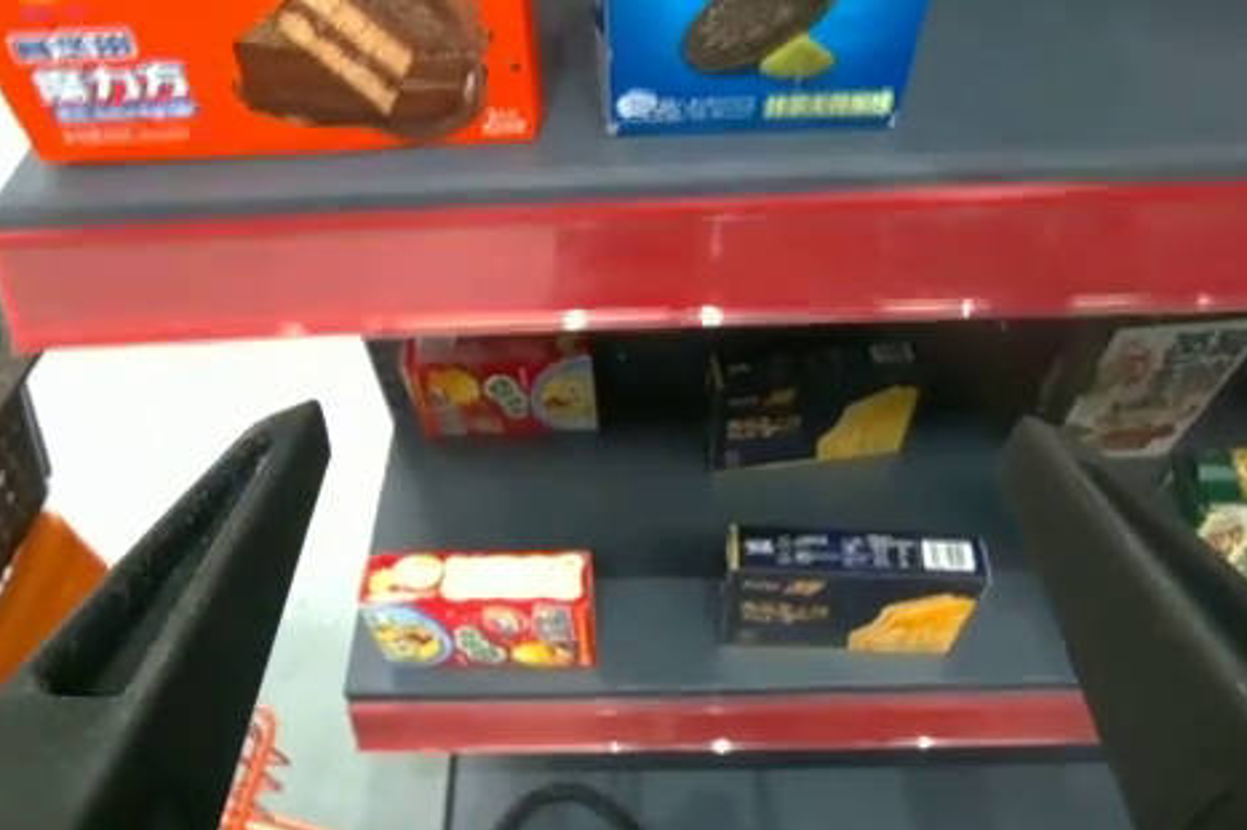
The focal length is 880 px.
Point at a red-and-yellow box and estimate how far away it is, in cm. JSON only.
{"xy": [455, 609], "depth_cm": 56.9}
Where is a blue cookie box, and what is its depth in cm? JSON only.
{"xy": [663, 97], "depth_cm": 27.1}
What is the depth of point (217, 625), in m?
0.093
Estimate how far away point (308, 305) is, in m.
0.284
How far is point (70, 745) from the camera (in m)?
0.074
